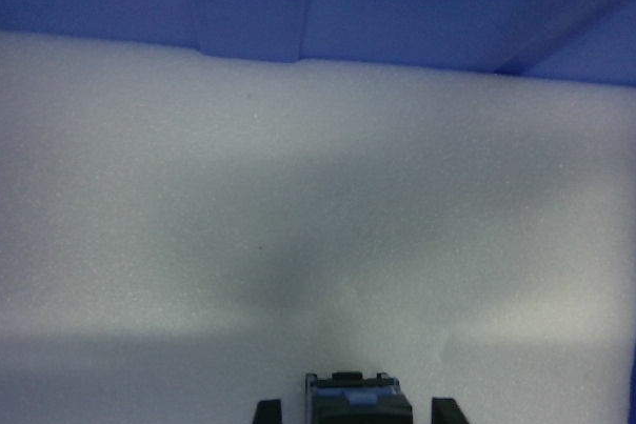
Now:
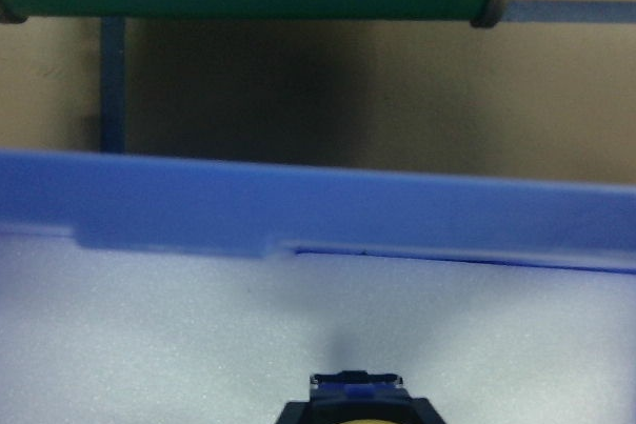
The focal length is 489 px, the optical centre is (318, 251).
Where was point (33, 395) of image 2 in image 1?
[6, 222]
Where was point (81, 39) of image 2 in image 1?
out of view
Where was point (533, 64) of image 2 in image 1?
out of view
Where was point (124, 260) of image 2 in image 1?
[106, 73]
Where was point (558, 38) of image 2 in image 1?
out of view
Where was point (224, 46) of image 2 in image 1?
out of view
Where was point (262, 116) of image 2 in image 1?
out of view
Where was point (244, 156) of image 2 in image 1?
out of view
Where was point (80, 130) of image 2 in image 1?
out of view
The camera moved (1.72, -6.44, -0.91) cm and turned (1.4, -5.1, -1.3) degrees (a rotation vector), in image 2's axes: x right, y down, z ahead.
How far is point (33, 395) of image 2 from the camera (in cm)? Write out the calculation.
In image 1: (6, 222)
Lens distortion: small
Without the rotation = (6, 222) rotated by (-1.4, 5.1, 1.3) degrees = (65, 229)
Disparity in y = 229 - 395 = -166 px
Pixels from centre = 229 - 251 = -22 px
Depth = (focal length × move down - pixels from centre × move ahead) / disparity = (489 × (-6.44) - (-22) × (-0.91)) / (-166) = (-3149.16 - 20.02) / (-166) = -3169.18 / (-166) = 19.1 cm
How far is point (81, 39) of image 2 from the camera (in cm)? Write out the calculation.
In image 1: out of view, so can't triangulate
Estimated depth ≈ 21.1 cm
